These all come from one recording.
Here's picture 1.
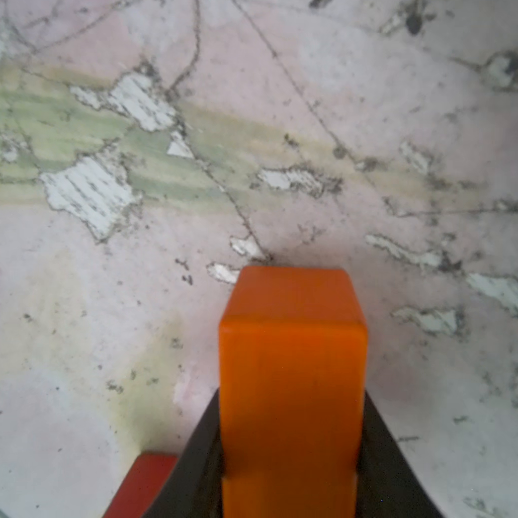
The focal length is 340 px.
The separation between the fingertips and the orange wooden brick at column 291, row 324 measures 4 centimetres.
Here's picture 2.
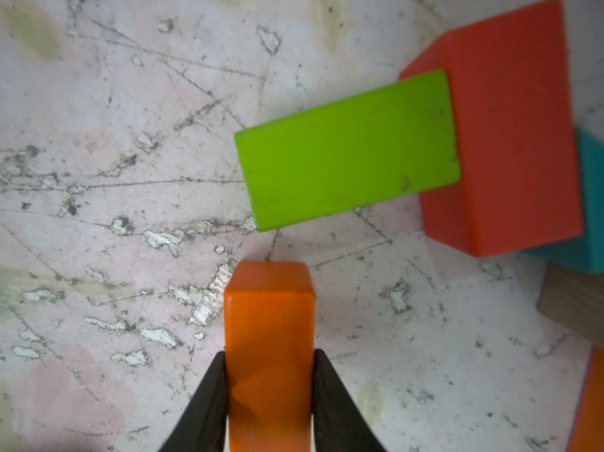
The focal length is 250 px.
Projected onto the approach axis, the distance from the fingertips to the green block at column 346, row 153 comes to 1 centimetre.
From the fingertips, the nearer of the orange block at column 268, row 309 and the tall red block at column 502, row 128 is the orange block.
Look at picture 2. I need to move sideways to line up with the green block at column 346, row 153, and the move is 2 centimetres right.
